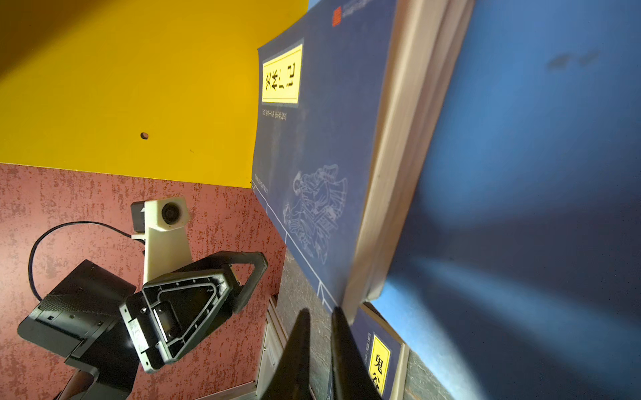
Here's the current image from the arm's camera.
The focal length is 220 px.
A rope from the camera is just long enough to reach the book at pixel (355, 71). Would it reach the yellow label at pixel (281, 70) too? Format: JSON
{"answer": "no"}
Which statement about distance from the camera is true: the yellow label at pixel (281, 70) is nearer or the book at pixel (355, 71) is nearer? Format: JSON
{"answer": "the book is nearer"}
